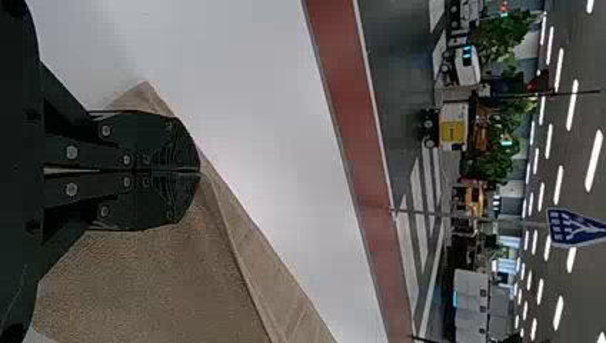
<question>Please tell me the depth of the point at 500,37 as seen from the camera. Answer in meters.</question>
<answer>Somewhere near 7.67 m.</answer>
<question>How far back from the lens is the point at 456,292? Answer in meters.</question>
<answer>It's about 7.75 m away.</answer>
<question>Can you tell how far the point at 350,180 is from the camera? Answer in meters.</question>
<answer>Maybe 2.73 m.</answer>
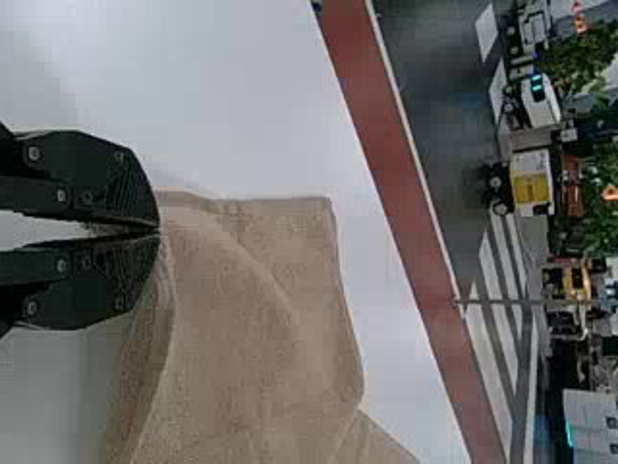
<question>Please tell me the depth of the point at 433,366 as seen from the camera. Answer in meters.</question>
<answer>Somewhere near 0.71 m.</answer>
<question>How far back from the lens is the point at 381,391? Answer in meters.</question>
<answer>It's about 0.54 m away.</answer>
<question>Can you tell how far the point at 414,227 is from the camera? Answer in meters.</question>
<answer>Maybe 3.01 m.</answer>
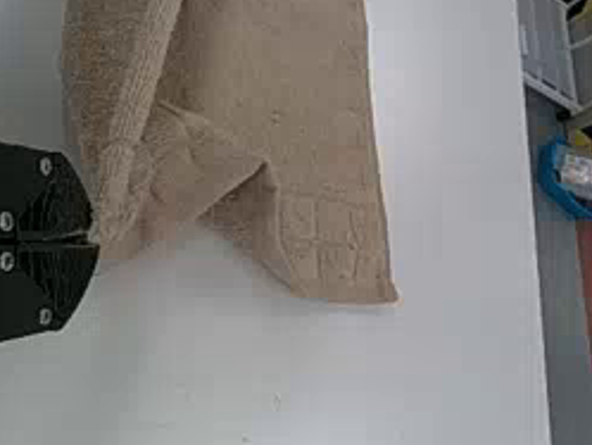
<question>Please tell me the depth of the point at 186,310 as seen from the camera. Answer in meters.</question>
<answer>Somewhere near 0.28 m.</answer>
<question>How far back from the lens is the point at 134,267? Answer in meters.</question>
<answer>It's about 0.27 m away.</answer>
<question>Can you tell how far the point at 324,229 is from the camera? Answer in meters.</question>
<answer>Maybe 0.35 m.</answer>
